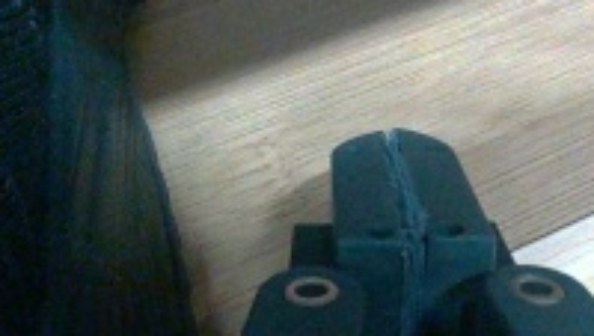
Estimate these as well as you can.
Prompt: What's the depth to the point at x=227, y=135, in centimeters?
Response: approximately 12.9 cm

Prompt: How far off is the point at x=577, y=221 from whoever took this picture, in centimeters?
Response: approximately 11.2 cm

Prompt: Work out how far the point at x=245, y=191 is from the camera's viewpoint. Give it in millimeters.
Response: approximately 122 mm

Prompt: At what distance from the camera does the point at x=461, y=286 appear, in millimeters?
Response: approximately 77 mm

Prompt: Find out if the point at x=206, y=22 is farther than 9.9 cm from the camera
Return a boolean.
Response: true

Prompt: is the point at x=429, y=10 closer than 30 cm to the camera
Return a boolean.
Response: true

